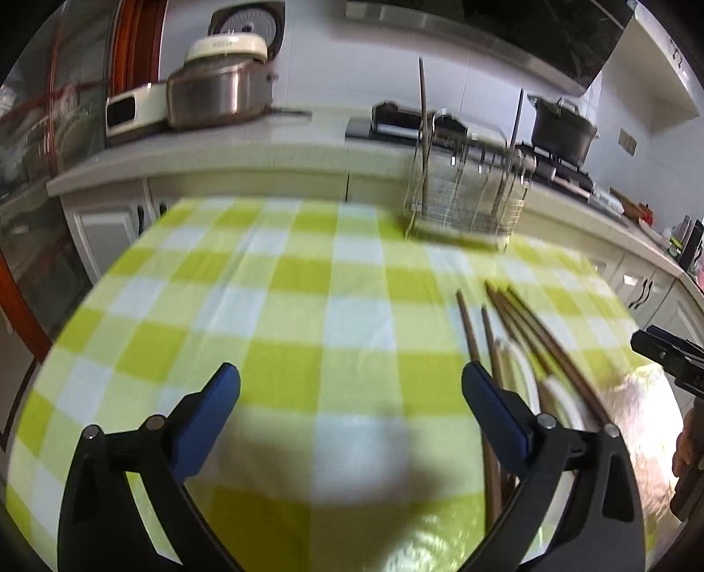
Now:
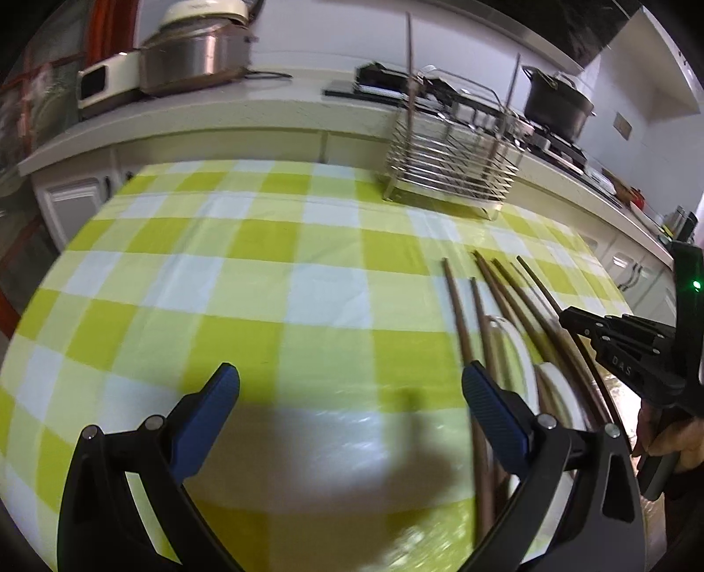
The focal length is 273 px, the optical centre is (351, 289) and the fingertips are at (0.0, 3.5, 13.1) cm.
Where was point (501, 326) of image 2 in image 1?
[508, 347]
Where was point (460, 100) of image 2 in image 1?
[469, 143]
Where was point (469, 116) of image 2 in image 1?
[478, 154]
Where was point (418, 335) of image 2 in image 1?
[436, 357]
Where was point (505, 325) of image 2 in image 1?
[511, 347]
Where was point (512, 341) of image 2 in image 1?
[518, 360]
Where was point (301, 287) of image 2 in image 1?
[335, 316]
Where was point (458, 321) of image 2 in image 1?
[470, 345]
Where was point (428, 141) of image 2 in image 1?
[442, 181]
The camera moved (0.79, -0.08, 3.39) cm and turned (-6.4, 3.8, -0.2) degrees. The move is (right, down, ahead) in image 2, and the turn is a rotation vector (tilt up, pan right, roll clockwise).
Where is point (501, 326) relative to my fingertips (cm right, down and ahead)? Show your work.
In image 1: (508, 347)
Lens distortion: too large to triangulate
Estimated depth: about 18.3 cm
Right of the camera: about 11.4 cm
Down from the camera: about 2.8 cm
From the fingertips = (right, down, depth) - fingertips = (11.4, 2.8, 18.3) - (0.0, 3.5, 13.1) = (11.4, -0.7, 5.2) cm
Would closing now pinch that exact spot? no
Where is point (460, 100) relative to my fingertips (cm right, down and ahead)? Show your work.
In image 1: (469, 143)
Lens distortion: too large to triangulate
Estimated depth: about 20.6 cm
Right of the camera: about 10.8 cm
Down from the camera: about -18.8 cm
From the fingertips = (right, down, depth) - fingertips = (10.8, -18.8, 20.6) - (0.0, 3.5, 13.1) = (10.8, -22.3, 7.5) cm
Would closing now pinch that exact spot? no
